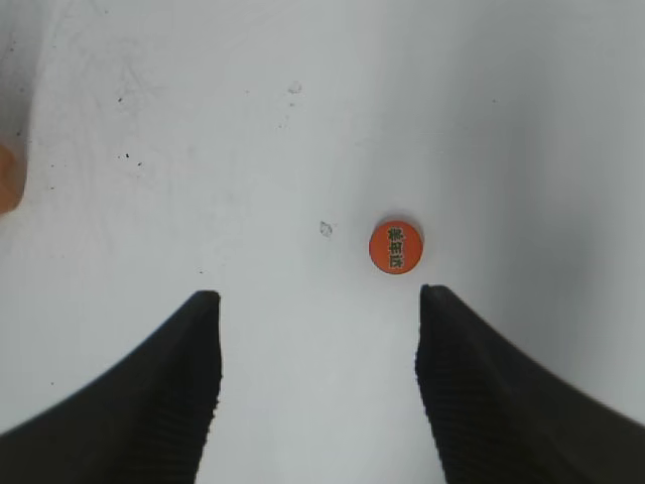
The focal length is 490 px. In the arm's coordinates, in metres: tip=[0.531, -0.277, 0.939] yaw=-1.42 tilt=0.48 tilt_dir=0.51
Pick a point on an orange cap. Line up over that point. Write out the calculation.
Orange cap: at (397, 242)
Going straight down, the gripper lands at: (364, 274)
Error right in the image ≈ 0.018 m
Error up in the image ≈ 0.018 m
Image right, in the arm's axes = (cos(yaw), sin(yaw)) = (cos(-1.42), sin(-1.42)) = (0.150, -0.989)
Image up, in the arm's axes = (-sin(yaw), cos(yaw)) = (0.989, 0.150)
Move = error right × image right + error up × image up = 0.018 × (0.150, -0.989) + 0.018 × (0.989, 0.150) = (0.021, -0.015) m
Target = tip + move = (0.531, -0.277) + (0.021, -0.015) = (0.552, -0.292) m
Distance to move = √(0.021² + (-0.015)²) = 0.026 m
Lined up to begin with (within 0.02 m)? 0.026 ≥ 0.02, so no
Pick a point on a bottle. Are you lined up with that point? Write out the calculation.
Bottle: at (12, 184)
Going straight down, the gripper lands at: (364, 274)
Error right in the image ≈ -0.219 m
Error up in the image ≈ 0.055 m
Image right, in the arm's axes = (cos(yaw), sin(yaw)) = (cos(-1.42), sin(-1.42)) = (0.150, -0.989)
Image up, in the arm's axes = (-sin(yaw), cos(yaw)) = (0.989, 0.150)
Move = error right × image right + error up × image up = -0.219 × (0.150, -0.989) + 0.055 × (0.989, 0.150) = (0.022, 0.225) m
Target = tip + move = (0.531, -0.277) + (0.022, 0.225) = (0.553, -0.052) m
Distance to move = √(0.022² + 0.225²) = 0.226 m
Lined up (within 0.02 m)? 0.226 ≥ 0.02, so no
